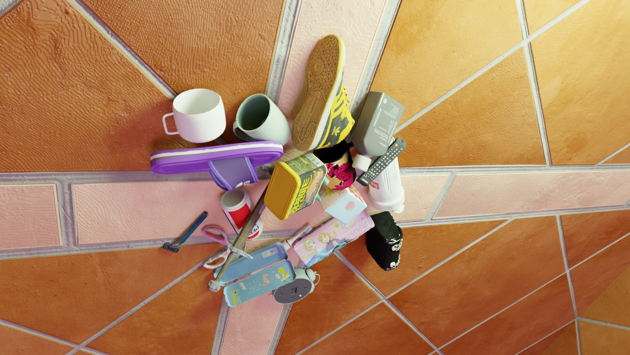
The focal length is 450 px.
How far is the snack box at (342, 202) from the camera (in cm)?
114.0
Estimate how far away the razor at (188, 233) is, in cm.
109.6
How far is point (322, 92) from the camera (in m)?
0.897
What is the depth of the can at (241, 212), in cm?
108.2
